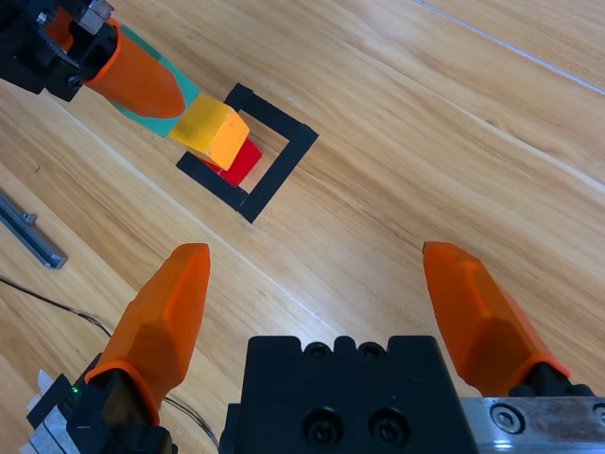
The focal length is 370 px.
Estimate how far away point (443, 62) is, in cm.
32.6
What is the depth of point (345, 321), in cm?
31.1
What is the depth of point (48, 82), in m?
0.16
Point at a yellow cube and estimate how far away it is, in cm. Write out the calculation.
Pixel: (211, 128)
Opposite edges: (197, 154), (227, 105)
Size in pixels = √((227 − 197)² + (154 − 105)²) = 57 px
Real size ≈ 4.2 cm
Depth = focal length × real size ÷ size in pixels = 370 × 4.2 ÷ 57 = 27.3 cm
